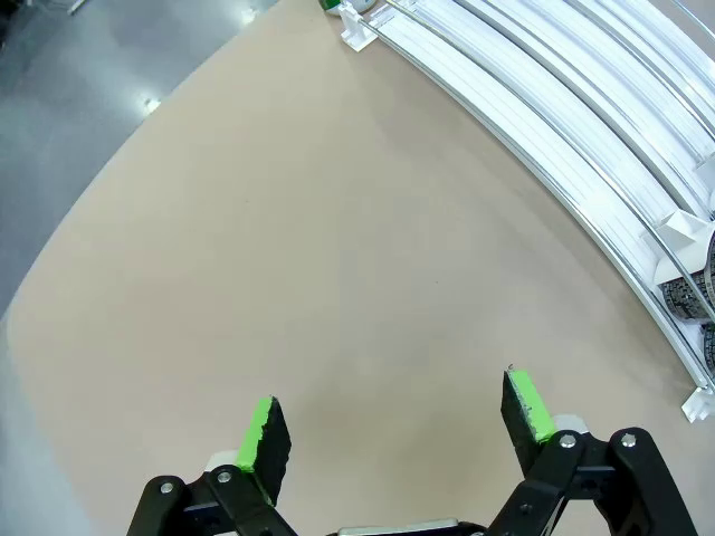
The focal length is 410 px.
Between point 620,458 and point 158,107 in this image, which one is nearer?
point 620,458

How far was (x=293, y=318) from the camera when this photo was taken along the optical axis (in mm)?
259

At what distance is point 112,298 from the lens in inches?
11.59

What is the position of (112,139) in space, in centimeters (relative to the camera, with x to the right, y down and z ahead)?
(-105.8, -58.0, 146.7)

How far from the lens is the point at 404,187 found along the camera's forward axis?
9.96 inches

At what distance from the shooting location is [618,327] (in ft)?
0.708

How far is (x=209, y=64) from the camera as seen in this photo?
11.78 inches

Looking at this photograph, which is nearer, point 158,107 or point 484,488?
point 484,488

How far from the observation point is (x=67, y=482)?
29.4 centimetres

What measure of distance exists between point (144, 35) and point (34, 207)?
3.309 ft

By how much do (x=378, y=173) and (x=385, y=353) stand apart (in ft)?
0.376

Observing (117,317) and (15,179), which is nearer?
(117,317)

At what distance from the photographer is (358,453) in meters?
0.241

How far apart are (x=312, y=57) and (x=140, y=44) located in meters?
1.861

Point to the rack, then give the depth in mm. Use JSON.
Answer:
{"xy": [536, 102], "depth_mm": 235}

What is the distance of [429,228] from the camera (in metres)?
0.247

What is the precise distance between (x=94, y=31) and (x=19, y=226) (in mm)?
1162

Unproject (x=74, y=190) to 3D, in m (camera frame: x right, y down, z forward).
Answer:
(-1.264, -0.370, 1.481)
